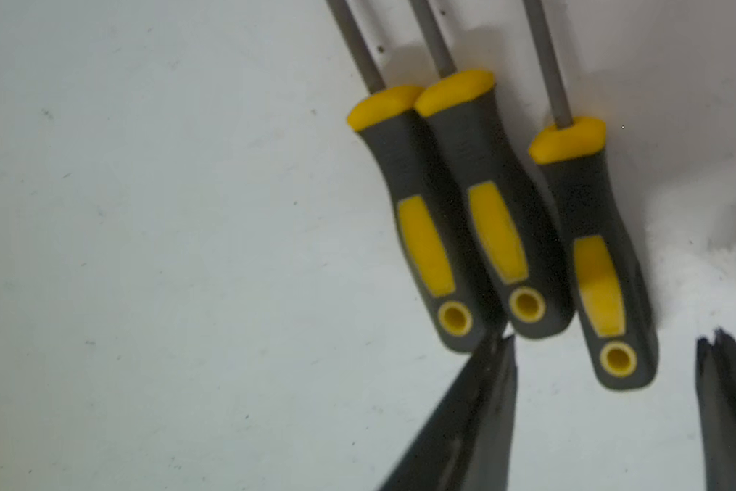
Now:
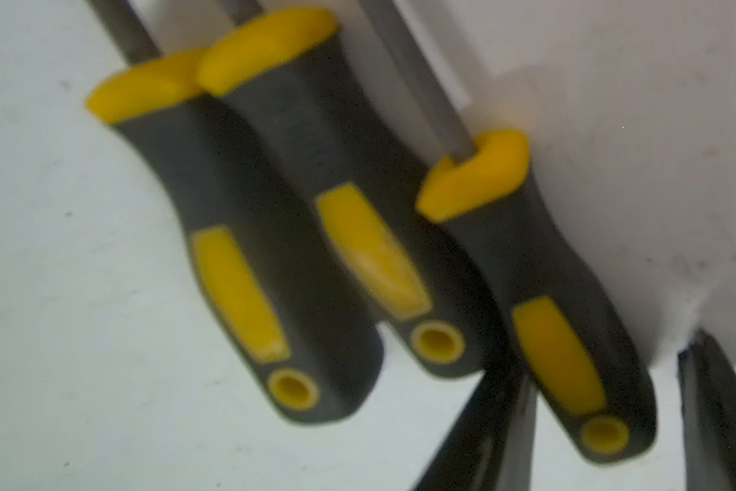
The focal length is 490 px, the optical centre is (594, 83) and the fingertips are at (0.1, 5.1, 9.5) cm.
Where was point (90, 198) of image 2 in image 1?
[311, 191]
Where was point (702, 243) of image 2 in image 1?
[728, 228]
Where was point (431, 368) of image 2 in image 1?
[521, 327]
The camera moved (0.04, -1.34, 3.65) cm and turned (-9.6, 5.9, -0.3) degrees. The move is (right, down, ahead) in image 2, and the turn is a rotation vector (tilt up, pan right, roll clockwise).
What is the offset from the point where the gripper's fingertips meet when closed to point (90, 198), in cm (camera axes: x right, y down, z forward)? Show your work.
Same point in image 1: (311, 191)
Lens distortion: small
Corrected for the turn = (311, 191) rotated by (9.6, -5.9, 0.3) degrees = (247, 110)
Shift in x = 247 − 90 = 157 px
Pixels from centre = 247 − 594 = -347 px
Depth = (focal length × move right − pixels from centre × move ahead) / shift = (490 × 0.04 − (-347) × 3.65) / 157 = (19.6 − (-1266.55)) / 157 = 1286.15 / 157 = 8.2 cm
Right of the camera = (x − centre x) × depth / focal length = (90 − 594) × 8.2 / 490 = -8.4 cm
Down from the camera = (y − centre y) × depth / focal length = (198 − 83) × 8.2 / 490 = 1.9 cm
Offset = (right, down, depth) − fingertips = (-8.4, 1.9, 8.2) − (0.1, 5.1, 9.5) = (-8.5, -3.2, -1.3) cm
Is that point where the fingertips would close? no
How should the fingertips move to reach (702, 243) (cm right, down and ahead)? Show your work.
Same point in image 1: (728, 228)
Lens distortion: small
Corrected for the turn = (728, 228) rotated by (9.6, -5.9, 0.3) degrees = (671, 140)
Shift in y = 140 − 243 = -103 px
Pixels from centre = 140 − 83 = 57 px
Depth = (focal length × move down − pixels from centre × move ahead) / shift = (490 × (-1.34) − 57 × 3.65) / (-103) = (-656.6 − 208.05) / (-103) = -864.65 / (-103) = 8.4 cm
Right of the camera ≈ 1.8 cm
Down from the camera ≈ 2.6 cm
Offset = (right, down, depth) − fingertips = (1.8, 2.6, 8.4) − (0.1, 5.1, 9.5) = (1.7, -2.5, -1.1) cm
Is that point where the fingertips would close? no
